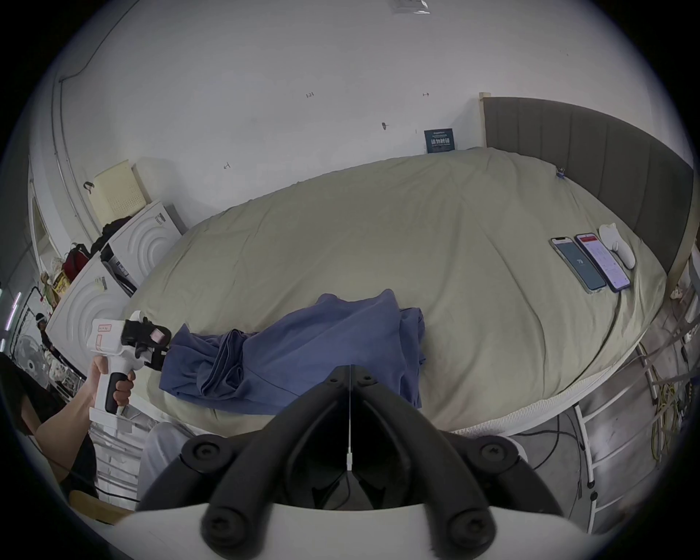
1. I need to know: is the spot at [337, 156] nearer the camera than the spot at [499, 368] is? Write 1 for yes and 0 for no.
0
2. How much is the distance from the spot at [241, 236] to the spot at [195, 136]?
approx 101.3 cm
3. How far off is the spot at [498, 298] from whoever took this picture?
Its depth is about 24.1 cm.
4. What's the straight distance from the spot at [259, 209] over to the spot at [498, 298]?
My estimate is 92.3 cm.
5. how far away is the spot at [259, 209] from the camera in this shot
I'd estimate 83.6 cm.
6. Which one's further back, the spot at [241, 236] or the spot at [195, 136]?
The spot at [195, 136], by depth.
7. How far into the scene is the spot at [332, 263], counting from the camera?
Roughly 38.9 cm from the viewpoint.
